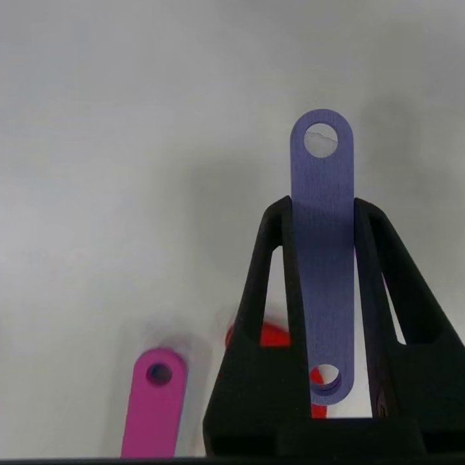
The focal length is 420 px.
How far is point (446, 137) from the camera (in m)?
0.16
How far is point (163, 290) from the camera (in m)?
0.16
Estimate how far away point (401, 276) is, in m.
0.10
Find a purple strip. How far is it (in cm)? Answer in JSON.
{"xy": [320, 176], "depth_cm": 12.4}
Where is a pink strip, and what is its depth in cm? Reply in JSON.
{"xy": [158, 380], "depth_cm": 16.2}
